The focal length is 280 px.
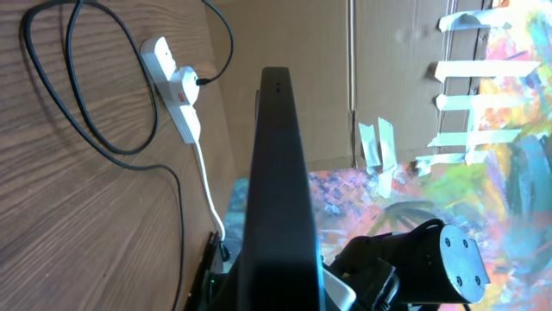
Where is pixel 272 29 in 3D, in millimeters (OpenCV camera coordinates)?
(-12, -391, 868)

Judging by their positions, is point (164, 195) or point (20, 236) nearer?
point (20, 236)

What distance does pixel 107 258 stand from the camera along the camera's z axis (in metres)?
0.31

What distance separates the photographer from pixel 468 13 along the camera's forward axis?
84.1 cm

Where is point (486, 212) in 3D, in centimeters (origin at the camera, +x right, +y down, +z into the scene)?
(86.2, 23.1, 114.3)

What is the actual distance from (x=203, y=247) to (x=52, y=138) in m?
0.42

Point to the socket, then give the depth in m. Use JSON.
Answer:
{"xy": [172, 85], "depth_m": 0.457}

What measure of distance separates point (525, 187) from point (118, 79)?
1.41 m

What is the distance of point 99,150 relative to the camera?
0.982ft

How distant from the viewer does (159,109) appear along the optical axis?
1.551 ft

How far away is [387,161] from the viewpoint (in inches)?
41.49

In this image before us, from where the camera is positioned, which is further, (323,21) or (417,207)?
(417,207)

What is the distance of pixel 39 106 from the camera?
0.794ft

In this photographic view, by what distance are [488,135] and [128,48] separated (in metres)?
1.16

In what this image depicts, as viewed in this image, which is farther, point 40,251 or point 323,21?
point 323,21

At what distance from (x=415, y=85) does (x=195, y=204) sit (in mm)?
799

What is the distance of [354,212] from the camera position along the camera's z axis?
115.1cm

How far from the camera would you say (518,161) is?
1.05m
